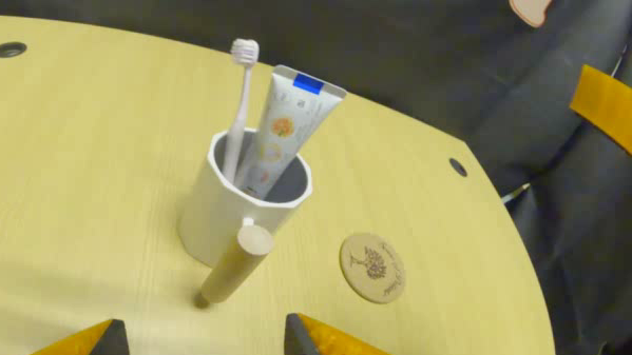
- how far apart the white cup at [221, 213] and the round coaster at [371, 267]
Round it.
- 22 cm
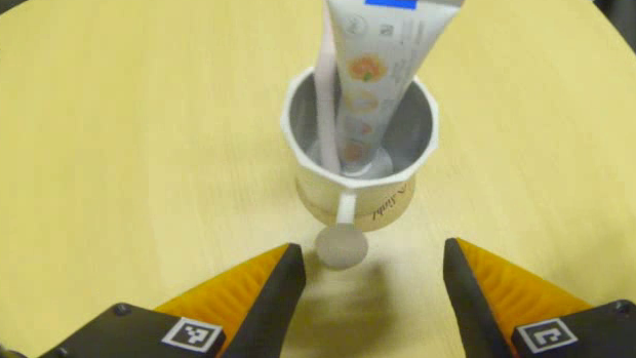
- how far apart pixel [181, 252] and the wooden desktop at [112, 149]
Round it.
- 13 cm
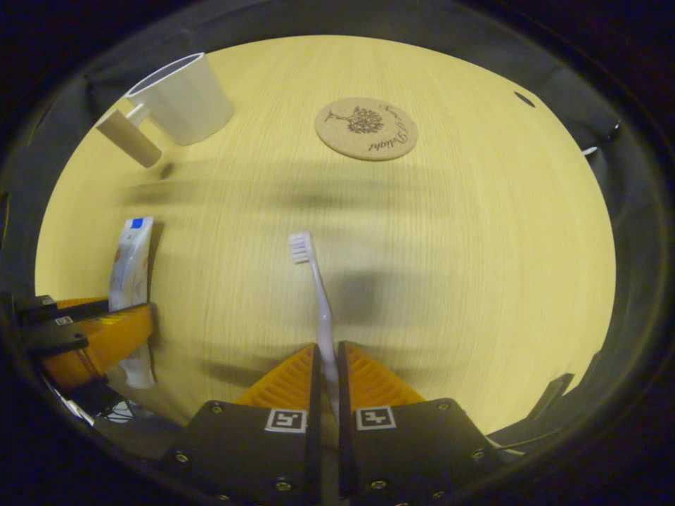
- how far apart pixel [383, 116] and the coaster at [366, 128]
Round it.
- 3 cm
